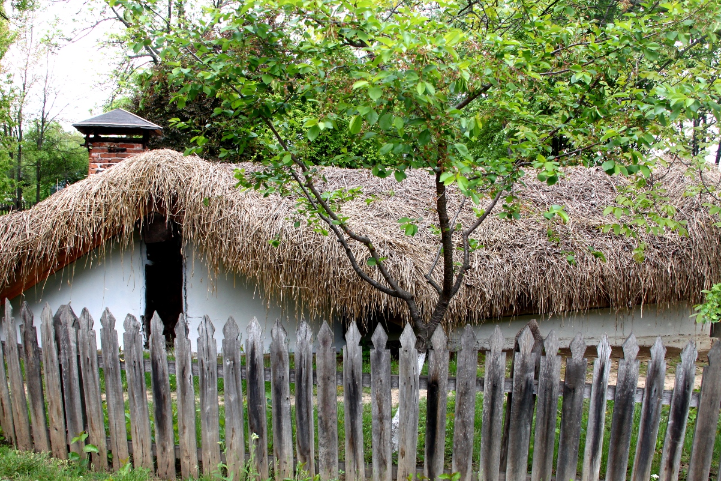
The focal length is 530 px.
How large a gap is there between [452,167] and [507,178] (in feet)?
1.24

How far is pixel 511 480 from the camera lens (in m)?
3.40

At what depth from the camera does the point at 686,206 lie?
8.10 m

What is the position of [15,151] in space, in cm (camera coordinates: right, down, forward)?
(-1641, -423, 2515)

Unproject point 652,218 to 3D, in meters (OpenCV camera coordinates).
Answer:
(1.96, -0.14, 3.63)

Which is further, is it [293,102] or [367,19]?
[293,102]

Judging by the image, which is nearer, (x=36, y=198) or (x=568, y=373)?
(x=568, y=373)

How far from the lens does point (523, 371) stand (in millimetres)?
3319

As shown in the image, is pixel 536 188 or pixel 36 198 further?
pixel 36 198

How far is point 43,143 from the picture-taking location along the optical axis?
25488 mm

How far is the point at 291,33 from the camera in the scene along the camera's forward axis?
3.78 metres

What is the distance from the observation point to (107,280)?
21.7 feet

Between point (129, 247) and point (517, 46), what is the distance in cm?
542

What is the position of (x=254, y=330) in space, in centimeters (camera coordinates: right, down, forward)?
(-69, 58, 339)

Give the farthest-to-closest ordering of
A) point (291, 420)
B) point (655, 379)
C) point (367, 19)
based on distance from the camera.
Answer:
point (291, 420)
point (655, 379)
point (367, 19)

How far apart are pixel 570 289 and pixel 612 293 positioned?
2.37 ft

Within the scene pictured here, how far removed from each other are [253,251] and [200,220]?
0.73 metres

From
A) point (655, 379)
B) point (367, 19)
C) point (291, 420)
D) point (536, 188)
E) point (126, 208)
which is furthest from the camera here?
point (536, 188)

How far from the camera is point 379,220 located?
23.2ft

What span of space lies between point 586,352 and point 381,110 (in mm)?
6706

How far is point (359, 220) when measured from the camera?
6852mm

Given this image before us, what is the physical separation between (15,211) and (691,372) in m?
6.84

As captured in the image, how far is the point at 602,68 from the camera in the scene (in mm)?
3225
